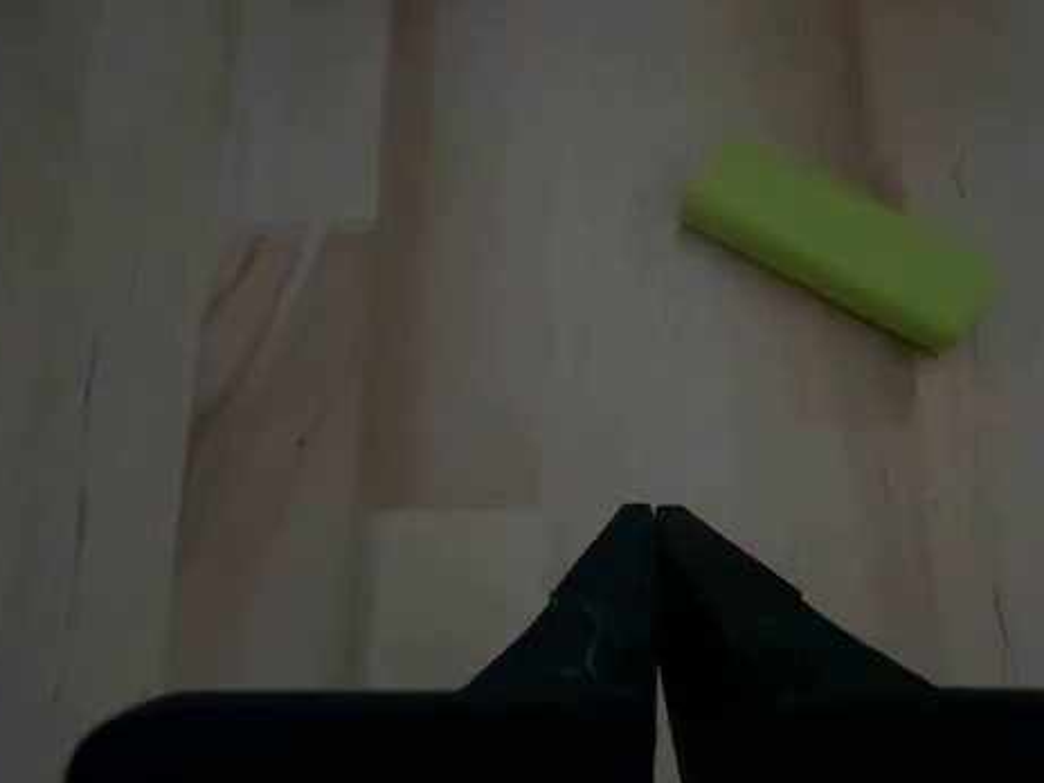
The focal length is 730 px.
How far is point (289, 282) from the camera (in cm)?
19.6
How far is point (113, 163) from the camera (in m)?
0.21
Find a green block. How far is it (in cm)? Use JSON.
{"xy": [838, 244], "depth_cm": 17.6}
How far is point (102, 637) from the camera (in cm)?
17.4
